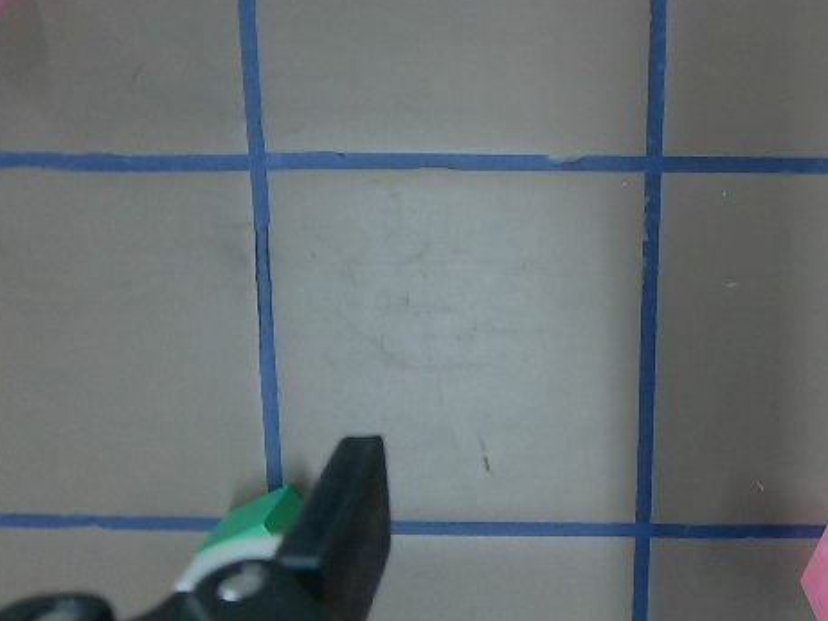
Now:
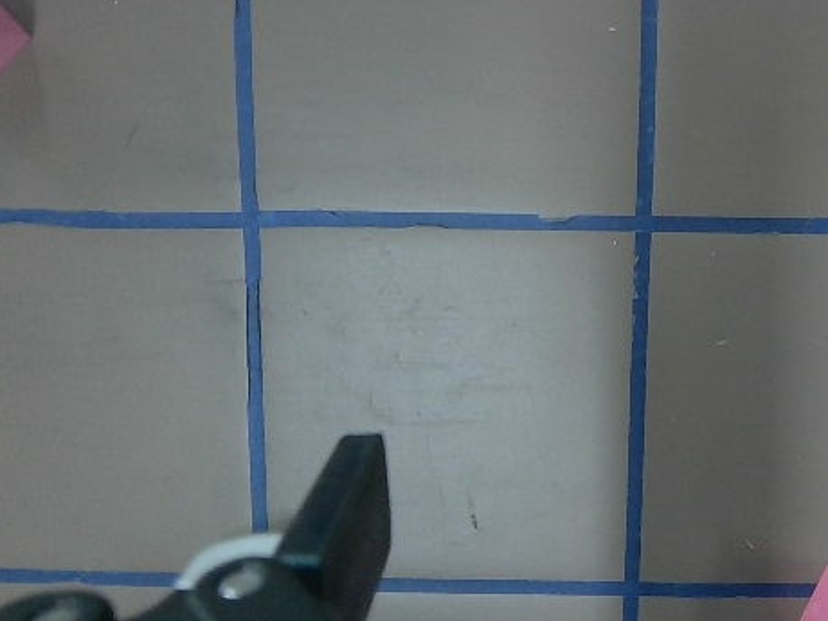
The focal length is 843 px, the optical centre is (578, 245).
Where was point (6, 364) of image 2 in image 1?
[15, 309]
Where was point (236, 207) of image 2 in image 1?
[243, 149]
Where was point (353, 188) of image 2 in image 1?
[361, 129]
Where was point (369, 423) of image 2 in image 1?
[380, 367]
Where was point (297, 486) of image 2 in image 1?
[309, 430]
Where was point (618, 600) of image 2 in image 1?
[629, 541]
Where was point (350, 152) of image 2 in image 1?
[356, 92]
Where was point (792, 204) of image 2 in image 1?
[805, 143]
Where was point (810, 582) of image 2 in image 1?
[820, 523]
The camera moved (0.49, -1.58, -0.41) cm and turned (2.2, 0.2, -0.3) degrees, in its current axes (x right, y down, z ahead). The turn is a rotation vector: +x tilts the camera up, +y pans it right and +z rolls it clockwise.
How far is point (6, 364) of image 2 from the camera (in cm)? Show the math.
In image 1: (15, 309)
Lens distortion: small
Without the rotation = (15, 309) rotated by (-2.2, -0.2, 0.3) degrees = (8, 339)
Shift in y = 339 - 364 = -25 px
Pixels from centre = 339 - 245 = 94 px
Depth = (focal length * move down - pixels from centre * move ahead) / shift = (843 * (-1.58) - 94 * (-0.41)) / (-25) = (-1331.94 - (-38.54)) / (-25) = -1293.4 / (-25) = 51.7 cm
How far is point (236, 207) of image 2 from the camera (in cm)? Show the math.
In image 1: (243, 149)
Lens distortion: small
Without the rotation = (243, 149) rotated by (-2.2, -0.2, 0.3) degrees = (241, 180)
Shift in y = 180 - 207 = -27 px
Pixels from centre = 180 - 245 = -65 px
Depth = (focal length * move down - pixels from centre * move ahead) / shift = (843 * (-1.58) - (-65) * (-0.41)) / (-27) = (-1331.94 - 26.65) / (-27) = -1358.59 / (-27) = 50.3 cm
